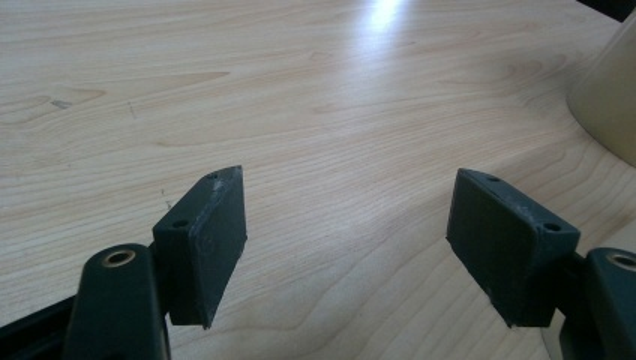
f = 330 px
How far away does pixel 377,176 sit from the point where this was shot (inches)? 7.0 inches
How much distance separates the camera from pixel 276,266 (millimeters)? 135 millimeters
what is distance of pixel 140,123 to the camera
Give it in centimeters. 17.2 centimeters
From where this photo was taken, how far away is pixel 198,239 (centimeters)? 6.8 centimeters
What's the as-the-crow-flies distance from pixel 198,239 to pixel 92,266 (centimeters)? 2.0 centimeters
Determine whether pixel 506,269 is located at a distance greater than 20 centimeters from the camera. nope
